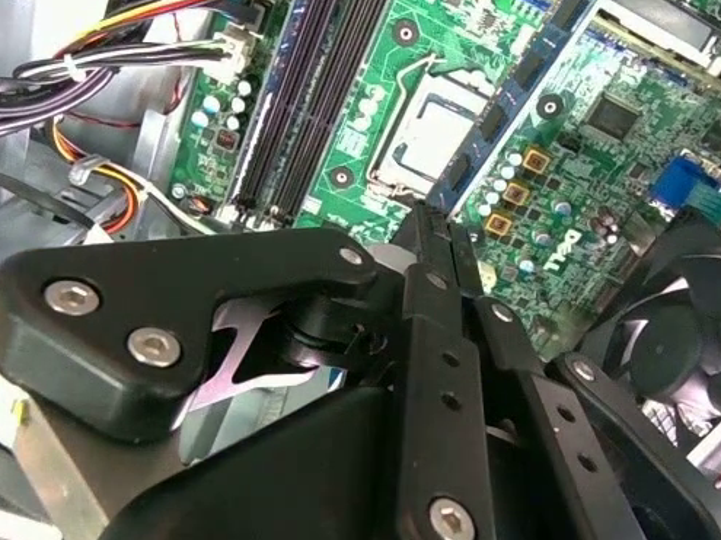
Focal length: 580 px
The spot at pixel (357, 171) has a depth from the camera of twenty-nine centimetres.
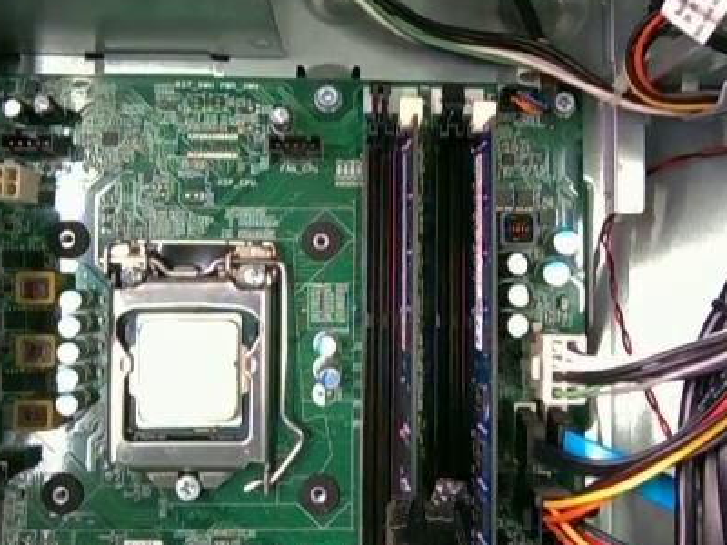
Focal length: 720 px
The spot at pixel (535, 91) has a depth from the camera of twenty-two centimetres.
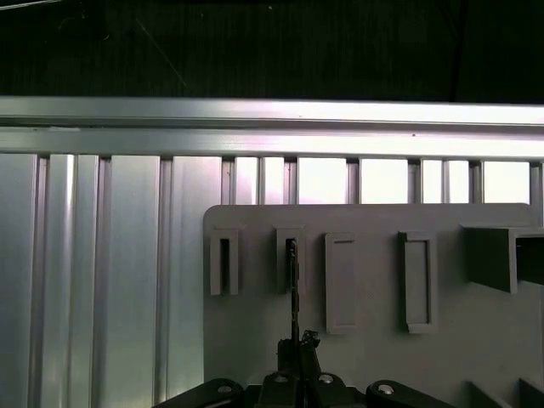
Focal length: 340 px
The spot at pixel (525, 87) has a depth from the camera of one hundred three centimetres.
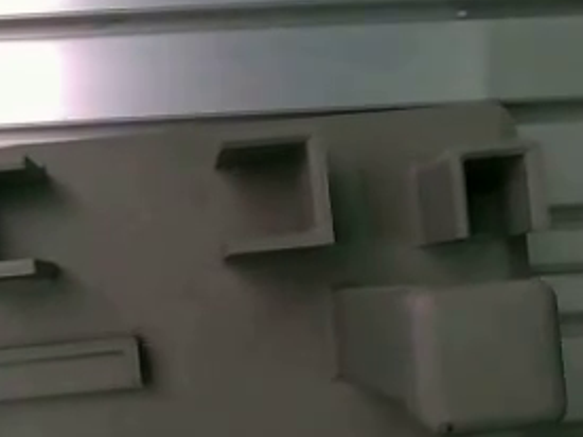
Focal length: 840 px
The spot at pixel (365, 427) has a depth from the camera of thirty centimetres.
